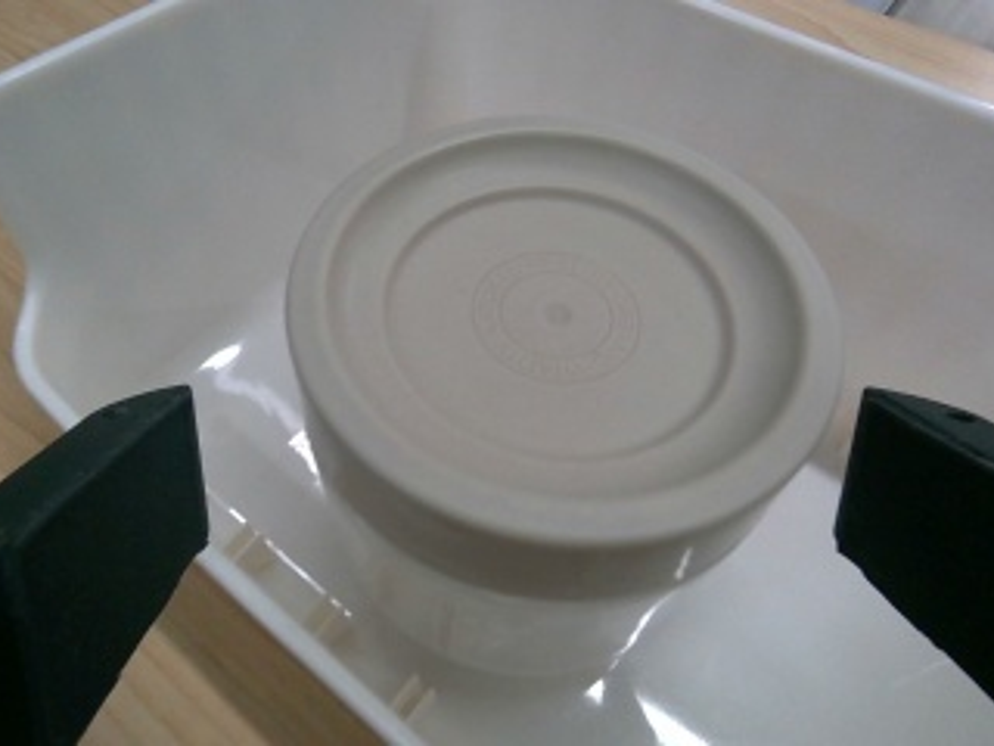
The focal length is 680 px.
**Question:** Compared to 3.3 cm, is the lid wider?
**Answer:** yes

